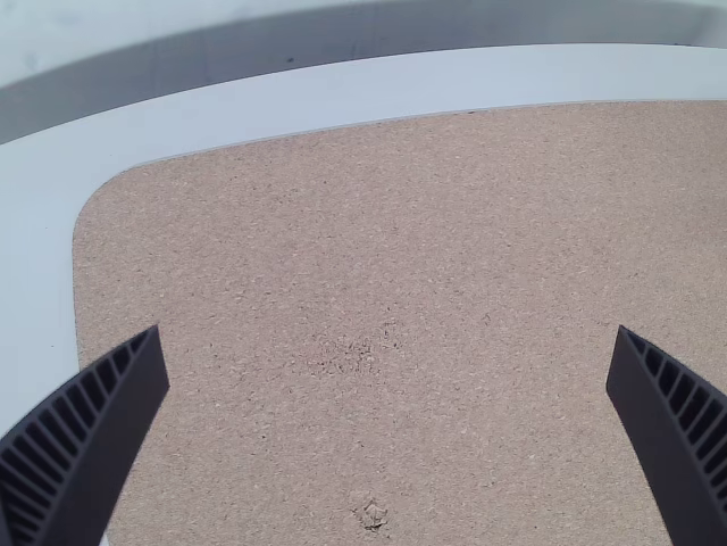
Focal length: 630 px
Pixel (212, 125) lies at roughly 0.311 metres from the camera.
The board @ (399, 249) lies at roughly 0.293 metres from the camera.
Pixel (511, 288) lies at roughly 0.292 metres from the camera.
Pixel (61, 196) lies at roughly 0.288 metres from the camera.
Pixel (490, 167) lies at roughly 0.316 metres from the camera.
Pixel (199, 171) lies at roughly 0.299 metres from the camera.
